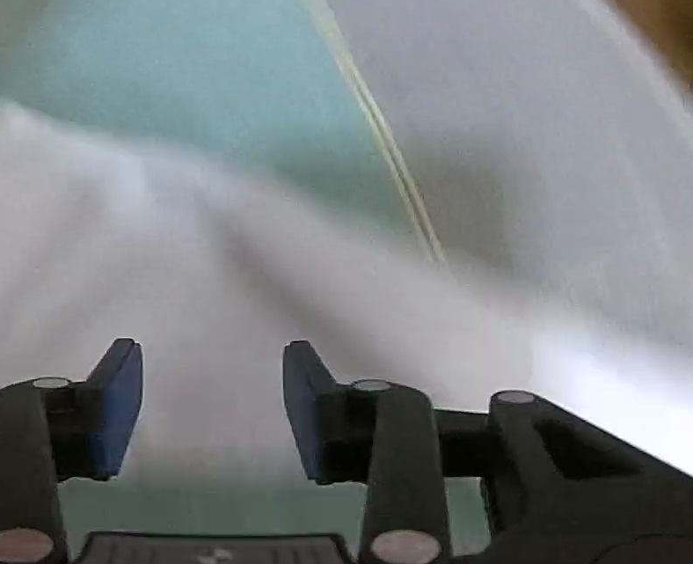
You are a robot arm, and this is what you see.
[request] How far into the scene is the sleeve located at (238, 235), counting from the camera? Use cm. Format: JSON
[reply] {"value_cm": 24.1}
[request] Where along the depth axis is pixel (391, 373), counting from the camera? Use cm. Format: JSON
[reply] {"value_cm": 21.3}
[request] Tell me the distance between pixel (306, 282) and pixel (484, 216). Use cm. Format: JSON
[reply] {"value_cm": 7.1}
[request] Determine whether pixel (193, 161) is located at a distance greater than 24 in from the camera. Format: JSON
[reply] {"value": false}
